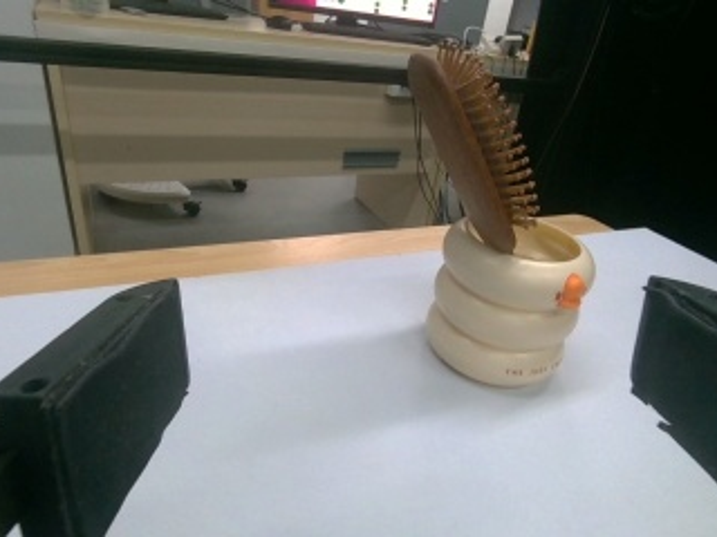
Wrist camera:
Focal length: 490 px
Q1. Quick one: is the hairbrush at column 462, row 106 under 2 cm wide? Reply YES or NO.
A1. NO

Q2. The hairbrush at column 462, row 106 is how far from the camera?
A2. Somewhere near 25.4 cm.

